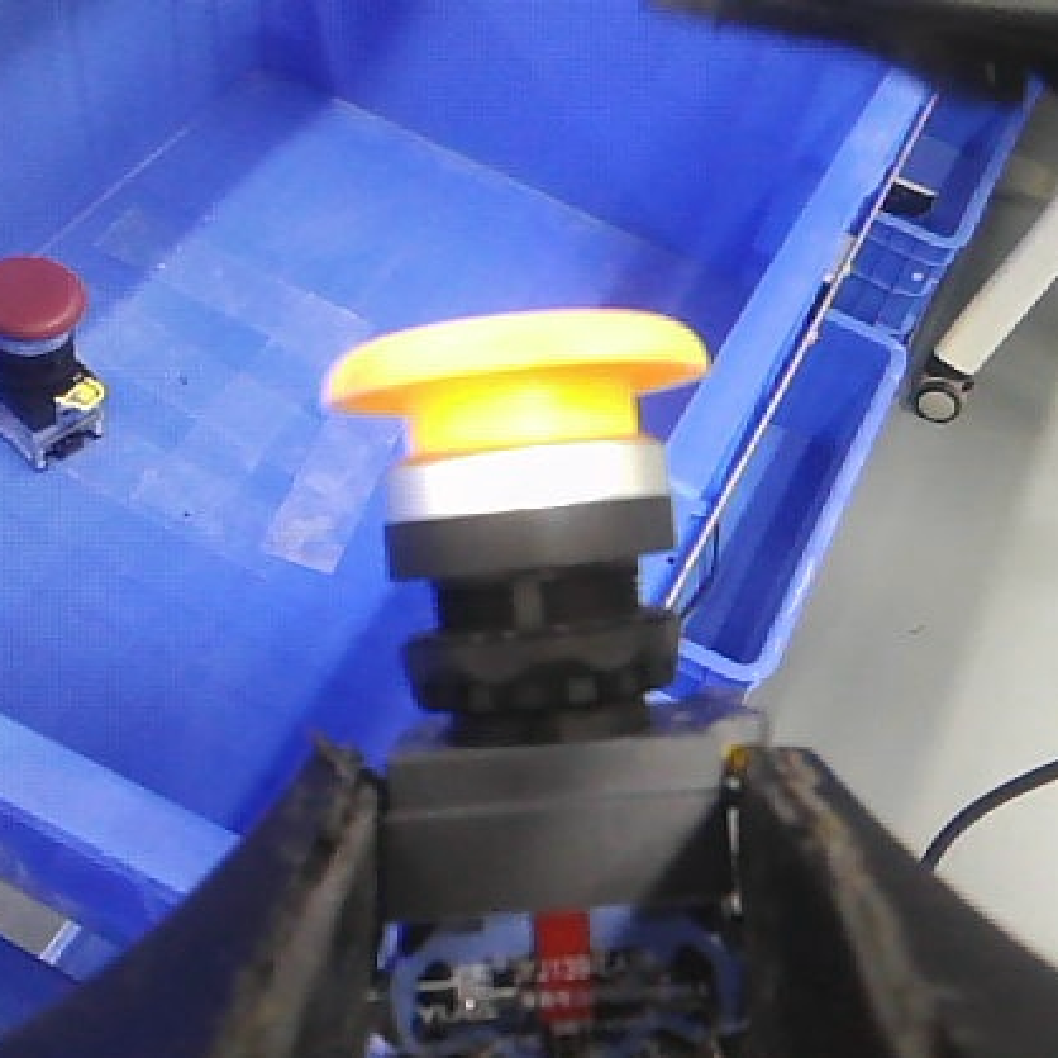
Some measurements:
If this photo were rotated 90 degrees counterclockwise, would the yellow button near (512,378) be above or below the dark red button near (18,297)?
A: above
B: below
A
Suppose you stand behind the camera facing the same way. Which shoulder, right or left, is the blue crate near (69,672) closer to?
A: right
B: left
B
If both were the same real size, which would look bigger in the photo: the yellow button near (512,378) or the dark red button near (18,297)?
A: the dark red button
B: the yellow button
B
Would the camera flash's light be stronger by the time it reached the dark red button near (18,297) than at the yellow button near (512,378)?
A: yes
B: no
B
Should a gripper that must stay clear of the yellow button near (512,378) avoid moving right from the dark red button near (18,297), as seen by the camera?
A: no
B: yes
B
